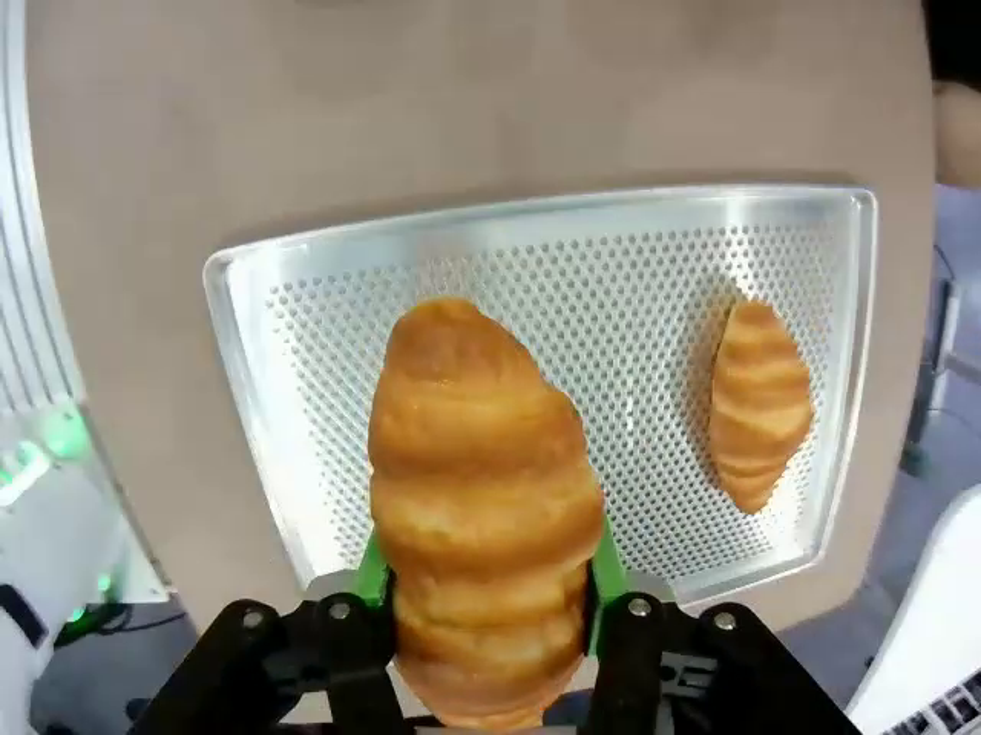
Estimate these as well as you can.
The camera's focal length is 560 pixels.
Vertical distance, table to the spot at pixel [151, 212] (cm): 0
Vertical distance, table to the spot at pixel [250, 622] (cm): 22
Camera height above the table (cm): 29
